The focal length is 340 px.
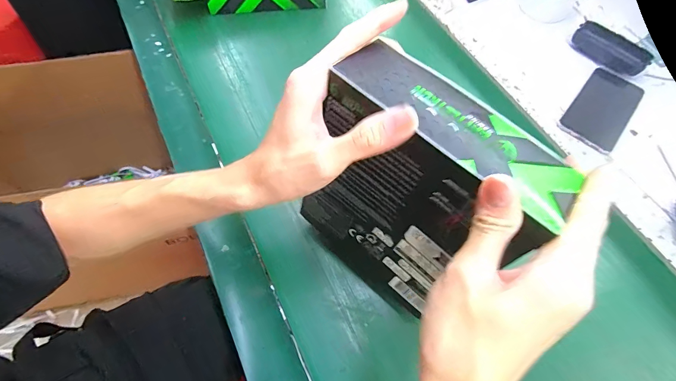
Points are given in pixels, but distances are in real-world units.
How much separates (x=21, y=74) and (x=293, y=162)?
81.1 cm

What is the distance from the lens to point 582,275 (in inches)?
6.72

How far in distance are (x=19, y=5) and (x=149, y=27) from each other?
59.6 centimetres

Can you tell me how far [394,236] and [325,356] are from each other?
208 mm

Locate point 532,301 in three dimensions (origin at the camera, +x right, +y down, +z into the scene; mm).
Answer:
(94, 54, 165)

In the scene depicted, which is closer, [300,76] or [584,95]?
[300,76]

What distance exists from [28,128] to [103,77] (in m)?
0.263

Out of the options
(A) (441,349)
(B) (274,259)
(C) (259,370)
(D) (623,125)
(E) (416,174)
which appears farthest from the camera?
(D) (623,125)

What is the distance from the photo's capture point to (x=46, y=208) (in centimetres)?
29.5

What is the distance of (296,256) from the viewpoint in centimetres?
40.2

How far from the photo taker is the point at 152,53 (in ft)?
1.595

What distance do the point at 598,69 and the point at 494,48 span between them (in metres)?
0.155

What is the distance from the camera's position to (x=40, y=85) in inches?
28.58

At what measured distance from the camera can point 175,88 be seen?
45.8cm

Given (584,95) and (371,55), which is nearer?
(371,55)

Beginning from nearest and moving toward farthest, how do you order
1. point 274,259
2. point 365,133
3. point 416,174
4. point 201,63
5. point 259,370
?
1. point 365,133
2. point 416,174
3. point 259,370
4. point 274,259
5. point 201,63

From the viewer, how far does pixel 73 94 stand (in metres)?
0.765

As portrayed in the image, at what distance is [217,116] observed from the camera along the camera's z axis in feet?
1.881

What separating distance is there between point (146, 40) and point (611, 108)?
672mm

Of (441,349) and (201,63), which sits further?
(201,63)

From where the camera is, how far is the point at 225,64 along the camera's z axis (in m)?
0.486

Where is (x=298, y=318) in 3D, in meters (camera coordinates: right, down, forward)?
(-0.047, 0.153, 0.407)

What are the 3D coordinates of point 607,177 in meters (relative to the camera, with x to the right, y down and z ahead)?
(0.338, -0.016, 0.428)
